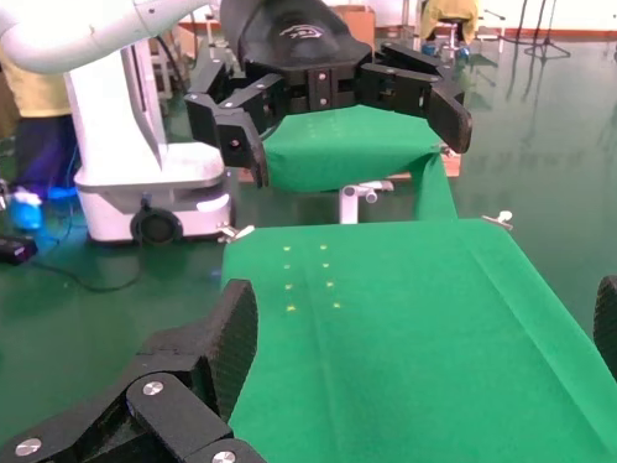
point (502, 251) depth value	1024 mm
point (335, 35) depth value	347 mm
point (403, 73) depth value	323 mm
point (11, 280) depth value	2181 mm
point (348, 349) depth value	834 mm
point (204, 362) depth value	115 mm
